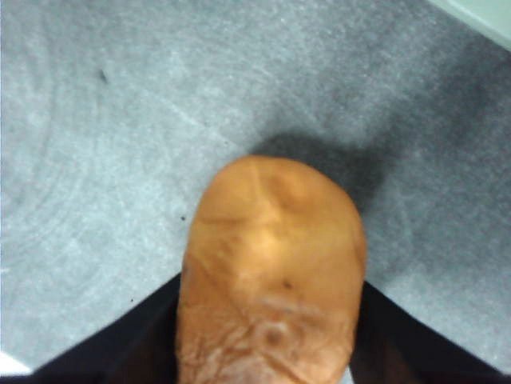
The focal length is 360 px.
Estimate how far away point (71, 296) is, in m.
0.152
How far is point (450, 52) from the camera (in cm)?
10.4
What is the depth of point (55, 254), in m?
0.148
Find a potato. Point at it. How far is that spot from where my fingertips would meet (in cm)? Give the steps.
Where the fingertips would meet: at (264, 277), depth: about 12.3 cm
Potato: at (271, 240), depth: about 8.3 cm
Forward = object depth - fingertip depth = 8.3 - 12.3 = -4.0 cm
Right of the fingertips: about 0.1 cm
Down from the fingertips: about -1.8 cm
Total distance = sqrt(forward^2 + right^2 + down^2) = sqrt((-4.0)^2 + 0.1^2 + (-1.8)^2) = 4.4 cm
